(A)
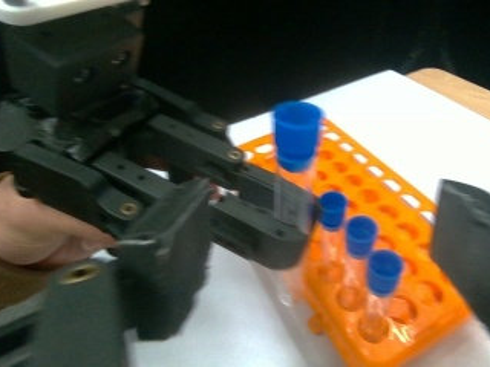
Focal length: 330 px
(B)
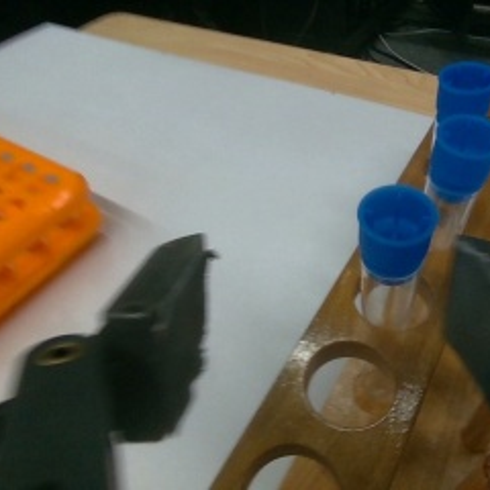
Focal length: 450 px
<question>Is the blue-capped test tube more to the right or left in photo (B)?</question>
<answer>Right</answer>
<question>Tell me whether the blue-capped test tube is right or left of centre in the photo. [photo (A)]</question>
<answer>Right</answer>
